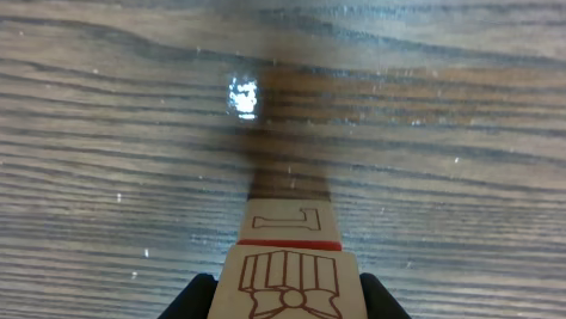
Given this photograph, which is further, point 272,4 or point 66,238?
point 66,238

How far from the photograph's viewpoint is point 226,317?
0.074m

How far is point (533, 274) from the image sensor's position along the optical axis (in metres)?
0.140

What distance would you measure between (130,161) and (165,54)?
0.038 m

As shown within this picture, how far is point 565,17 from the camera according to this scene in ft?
0.385

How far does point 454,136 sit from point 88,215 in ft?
0.422

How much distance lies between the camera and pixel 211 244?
13.9 cm

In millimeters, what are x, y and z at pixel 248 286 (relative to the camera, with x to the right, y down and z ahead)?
(-7, 27, 82)

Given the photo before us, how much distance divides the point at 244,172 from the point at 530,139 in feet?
0.310

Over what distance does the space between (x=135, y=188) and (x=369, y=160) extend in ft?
0.265

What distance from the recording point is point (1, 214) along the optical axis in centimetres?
13.7

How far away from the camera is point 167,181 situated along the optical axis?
0.436ft

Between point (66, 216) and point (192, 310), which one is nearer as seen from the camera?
point (192, 310)

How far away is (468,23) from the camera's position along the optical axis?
11.8 centimetres

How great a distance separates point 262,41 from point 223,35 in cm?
1.2

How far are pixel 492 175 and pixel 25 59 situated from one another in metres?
0.158

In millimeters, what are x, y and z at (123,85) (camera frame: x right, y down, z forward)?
(-52, -24, 125)

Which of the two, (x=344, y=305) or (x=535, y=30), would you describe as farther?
(x=535, y=30)

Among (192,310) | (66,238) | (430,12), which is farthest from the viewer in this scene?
(66,238)

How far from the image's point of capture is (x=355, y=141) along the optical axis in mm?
128

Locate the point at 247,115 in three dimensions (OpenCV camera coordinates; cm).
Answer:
(-1.2, -1.4, 12.7)

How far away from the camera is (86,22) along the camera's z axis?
0.120 metres

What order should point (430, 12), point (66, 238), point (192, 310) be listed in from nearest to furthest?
point (192, 310) → point (430, 12) → point (66, 238)
